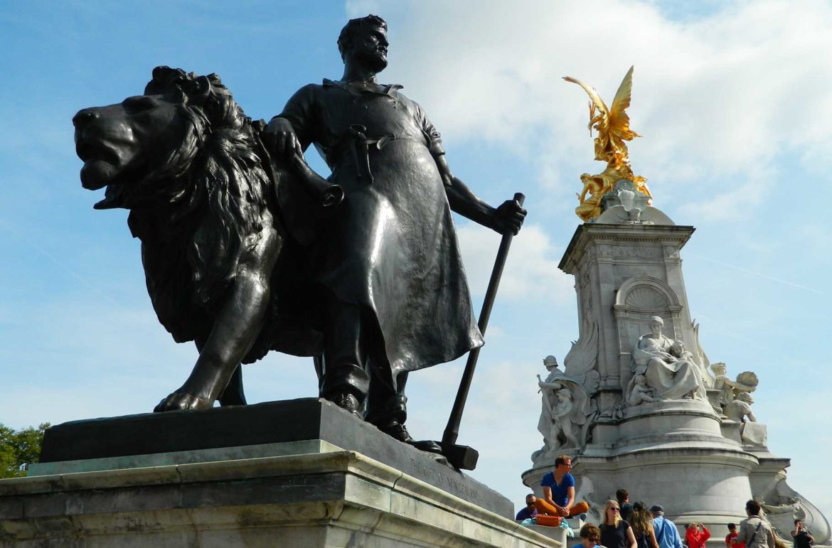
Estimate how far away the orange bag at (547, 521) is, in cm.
871.1
